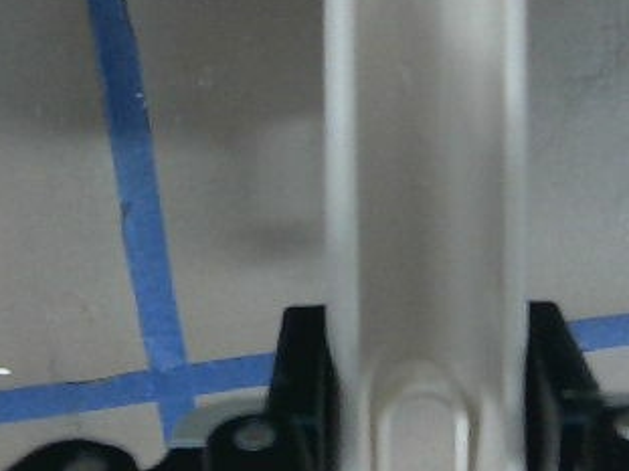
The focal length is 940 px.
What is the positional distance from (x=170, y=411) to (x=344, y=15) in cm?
14.0

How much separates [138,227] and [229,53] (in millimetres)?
49

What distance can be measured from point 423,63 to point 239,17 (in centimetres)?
8.0

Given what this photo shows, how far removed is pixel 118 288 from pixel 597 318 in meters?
0.126

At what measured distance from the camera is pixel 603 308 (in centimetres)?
25.1

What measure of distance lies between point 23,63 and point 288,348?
118 mm

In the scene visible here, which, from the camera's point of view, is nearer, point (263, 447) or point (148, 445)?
point (263, 447)

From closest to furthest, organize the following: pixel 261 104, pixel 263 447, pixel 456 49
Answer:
pixel 263 447 → pixel 456 49 → pixel 261 104

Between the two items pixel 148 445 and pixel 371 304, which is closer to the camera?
pixel 371 304

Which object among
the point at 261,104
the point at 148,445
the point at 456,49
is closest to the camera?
the point at 456,49

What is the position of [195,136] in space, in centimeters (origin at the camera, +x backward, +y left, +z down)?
(-22.9, 2.9, -2.4)

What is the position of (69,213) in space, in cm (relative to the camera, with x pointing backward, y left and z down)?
(-23.2, 6.0, -0.6)

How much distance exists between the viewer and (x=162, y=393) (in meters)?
0.247

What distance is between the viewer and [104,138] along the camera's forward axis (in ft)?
0.745

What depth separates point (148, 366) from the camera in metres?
0.245

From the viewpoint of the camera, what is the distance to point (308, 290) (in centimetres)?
24.3

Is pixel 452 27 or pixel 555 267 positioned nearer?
pixel 452 27

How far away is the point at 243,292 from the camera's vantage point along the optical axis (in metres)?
0.241

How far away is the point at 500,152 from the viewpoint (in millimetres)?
146

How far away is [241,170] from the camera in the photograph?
0.232 metres

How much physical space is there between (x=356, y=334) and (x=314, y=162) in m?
0.091

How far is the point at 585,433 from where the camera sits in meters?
0.114

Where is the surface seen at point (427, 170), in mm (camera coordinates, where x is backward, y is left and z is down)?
(-155, -19, -11)
